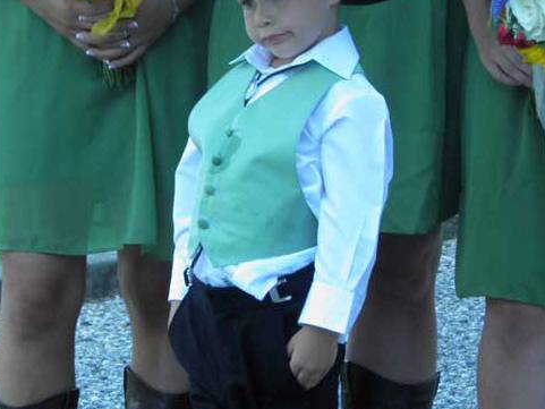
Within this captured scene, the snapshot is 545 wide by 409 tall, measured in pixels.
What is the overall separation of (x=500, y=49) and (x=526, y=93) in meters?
0.13

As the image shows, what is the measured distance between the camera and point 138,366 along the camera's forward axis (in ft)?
22.4

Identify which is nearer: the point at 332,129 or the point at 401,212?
the point at 332,129

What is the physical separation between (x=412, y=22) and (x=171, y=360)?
111 centimetres

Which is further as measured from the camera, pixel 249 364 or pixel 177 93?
pixel 177 93

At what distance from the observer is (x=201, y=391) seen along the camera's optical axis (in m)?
5.61

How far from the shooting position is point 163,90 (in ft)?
20.7

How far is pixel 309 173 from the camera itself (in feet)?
17.4

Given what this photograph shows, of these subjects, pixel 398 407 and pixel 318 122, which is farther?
pixel 398 407

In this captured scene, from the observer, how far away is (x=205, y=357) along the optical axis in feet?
18.0

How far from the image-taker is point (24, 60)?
619 cm

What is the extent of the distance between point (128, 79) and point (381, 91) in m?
0.55

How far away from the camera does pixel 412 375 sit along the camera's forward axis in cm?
690

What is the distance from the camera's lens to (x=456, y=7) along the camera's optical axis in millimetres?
6175

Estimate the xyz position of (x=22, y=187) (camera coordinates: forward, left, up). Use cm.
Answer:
(622, 53, 4)

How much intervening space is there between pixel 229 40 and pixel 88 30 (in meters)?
0.31

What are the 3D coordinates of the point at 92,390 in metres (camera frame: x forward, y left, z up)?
(8.87, 0.54, -0.56)

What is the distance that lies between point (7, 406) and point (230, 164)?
1.32m

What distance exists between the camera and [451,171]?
632 cm

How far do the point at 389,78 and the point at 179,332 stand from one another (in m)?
0.86

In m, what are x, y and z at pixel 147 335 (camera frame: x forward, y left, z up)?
(6.74, 0.28, -0.30)
